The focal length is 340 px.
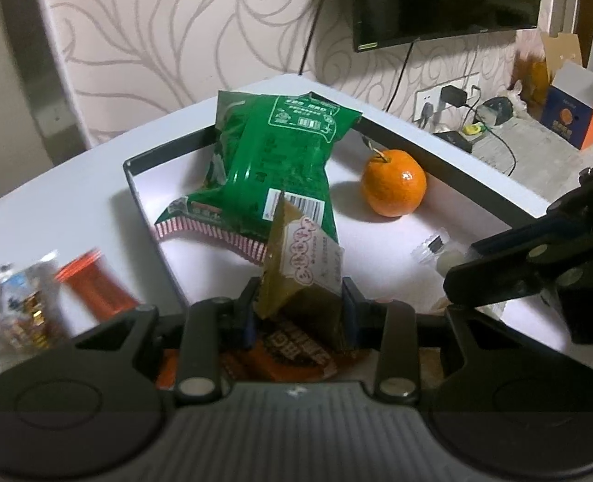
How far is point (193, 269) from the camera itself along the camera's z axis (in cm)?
19.9

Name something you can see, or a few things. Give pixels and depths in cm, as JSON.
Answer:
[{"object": "brown snack packet", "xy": [300, 272], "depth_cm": 13.6}]

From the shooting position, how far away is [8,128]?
299 mm

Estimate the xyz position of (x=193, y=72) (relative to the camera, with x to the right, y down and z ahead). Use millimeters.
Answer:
(-157, -253, 460)

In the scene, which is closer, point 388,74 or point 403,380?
point 403,380

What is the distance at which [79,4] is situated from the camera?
296 mm

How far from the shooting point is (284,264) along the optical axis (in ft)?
0.440

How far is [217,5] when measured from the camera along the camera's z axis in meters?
0.408

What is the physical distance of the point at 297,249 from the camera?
0.137m

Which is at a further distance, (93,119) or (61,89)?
(93,119)

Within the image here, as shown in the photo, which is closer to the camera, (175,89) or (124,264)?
(124,264)

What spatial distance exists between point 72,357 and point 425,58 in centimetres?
88.2

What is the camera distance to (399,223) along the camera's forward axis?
0.683 ft

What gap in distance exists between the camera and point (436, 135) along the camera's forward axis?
2.969ft

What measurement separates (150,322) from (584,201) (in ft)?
0.514

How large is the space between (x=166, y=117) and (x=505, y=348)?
389mm

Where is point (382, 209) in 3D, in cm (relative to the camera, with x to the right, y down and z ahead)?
(5.0, -1.8, 19.7)

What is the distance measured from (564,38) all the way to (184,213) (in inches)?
58.91
